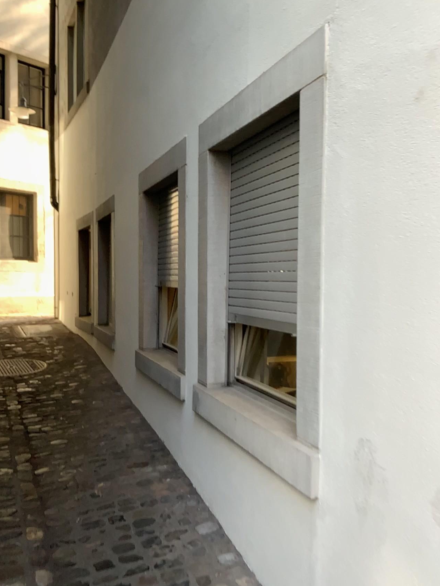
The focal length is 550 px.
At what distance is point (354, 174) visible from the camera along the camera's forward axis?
1.54m

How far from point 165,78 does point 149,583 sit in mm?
2800

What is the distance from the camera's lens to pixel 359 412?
1.52m

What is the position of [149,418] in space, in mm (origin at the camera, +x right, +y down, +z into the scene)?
(-480, 849, 3746)

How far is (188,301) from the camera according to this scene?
117 inches

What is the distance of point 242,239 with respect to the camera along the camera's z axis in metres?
2.53

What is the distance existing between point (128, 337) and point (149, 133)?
1.60 m

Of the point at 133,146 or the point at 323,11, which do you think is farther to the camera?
the point at 133,146

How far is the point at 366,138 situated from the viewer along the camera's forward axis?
1.48 meters

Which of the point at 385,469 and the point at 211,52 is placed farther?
the point at 211,52

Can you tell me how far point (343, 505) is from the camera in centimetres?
158

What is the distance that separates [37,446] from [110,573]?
1440 millimetres

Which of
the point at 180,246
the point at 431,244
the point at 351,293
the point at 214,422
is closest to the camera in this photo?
the point at 431,244

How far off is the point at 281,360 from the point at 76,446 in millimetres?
1697

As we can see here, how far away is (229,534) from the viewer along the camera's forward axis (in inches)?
94.7

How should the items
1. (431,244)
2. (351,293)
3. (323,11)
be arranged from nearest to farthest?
(431,244)
(351,293)
(323,11)

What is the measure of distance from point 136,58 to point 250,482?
3391 mm

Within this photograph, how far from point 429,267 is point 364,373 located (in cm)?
38

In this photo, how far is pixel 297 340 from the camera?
1825 millimetres

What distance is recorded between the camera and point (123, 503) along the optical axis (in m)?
2.71

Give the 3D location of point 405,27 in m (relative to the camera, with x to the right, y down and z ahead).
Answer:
(0.44, -0.63, 1.33)

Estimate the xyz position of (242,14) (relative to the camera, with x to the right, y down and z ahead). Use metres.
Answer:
(0.09, -1.15, 2.30)
